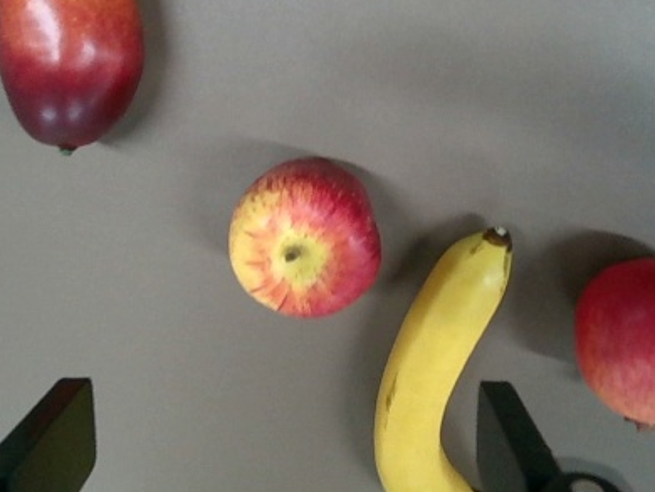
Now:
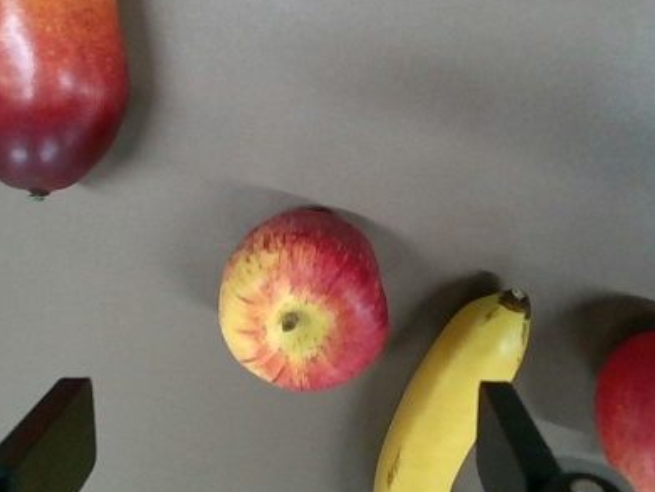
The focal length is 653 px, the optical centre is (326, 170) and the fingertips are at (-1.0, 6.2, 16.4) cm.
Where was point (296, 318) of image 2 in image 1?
[297, 250]
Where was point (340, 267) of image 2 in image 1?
[334, 203]
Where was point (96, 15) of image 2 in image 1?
out of view
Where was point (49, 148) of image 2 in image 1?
[75, 107]
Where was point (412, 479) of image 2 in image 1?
[408, 401]
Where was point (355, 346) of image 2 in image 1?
[350, 274]
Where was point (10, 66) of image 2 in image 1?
[40, 32]
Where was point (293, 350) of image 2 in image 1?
[295, 279]
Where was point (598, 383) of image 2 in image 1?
[575, 311]
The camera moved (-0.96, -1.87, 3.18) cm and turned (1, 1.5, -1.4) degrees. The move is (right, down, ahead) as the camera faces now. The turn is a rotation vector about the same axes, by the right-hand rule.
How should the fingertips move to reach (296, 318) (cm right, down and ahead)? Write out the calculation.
In image 1: (297, 250)
Lens distortion: small
Corrected for the turn = (297, 250) rotated by (-1, -1.5, 1.4) degrees = (278, 261)
Disparity in y = 261 - 318 = -57 px
Pixels from centre = 261 - 170 = 91 px
Depth = (focal length * move down - pixels from centre * move ahead) / disparity = (653 * (-1.87) - 91 * 3.18) / (-57) = (-1221.11 - 289.38) / (-57) = -1510.49 / (-57) = 26.5 cm
Right of the camera = (x - centre x) * depth / focal length = (296 - 326) * 26.5 / 653 = -1.2 cm
Down from the camera = (y - centre y) * depth / focal length = (318 - 170) * 26.5 / 653 = 6.0 cm
Offset = (right, down, depth) - fingertips = (-1.2, 6.0, 26.5) - (-1.0, 6.2, 16.4) = (-0.2, -0.2, 10.1) cm
Between the fingers? no
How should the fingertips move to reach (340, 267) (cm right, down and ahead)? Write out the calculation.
In image 1: (334, 203)
Lens distortion: small
Corrected for the turn = (334, 203) rotated by (-1, -1.5, 1.4) degrees = (316, 214)
Disparity in y = 214 - 267 = -53 px
Pixels from centre = 214 - 170 = 44 px
Depth = (focal length * move down - pixels from centre * move ahead) / disparity = (653 * (-1.87) - 44 * 3.18) / (-53) = (-1221.11 - 139.92) / (-53) = -1361.03 / (-53) = 25.7 cm
Right of the camera = (x - centre x) * depth / focal length = (340 - 326) * 25.7 / 653 = 0.6 cm
Down from the camera = (y - centre y) * depth / focal length = (267 - 170) * 25.7 / 653 = 3.8 cm
Offset = (right, down, depth) - fingertips = (0.6, 3.8, 25.7) - (-1.0, 6.2, 16.4) = (1.6, -2.4, 9.3) cm
Between the fingers? no
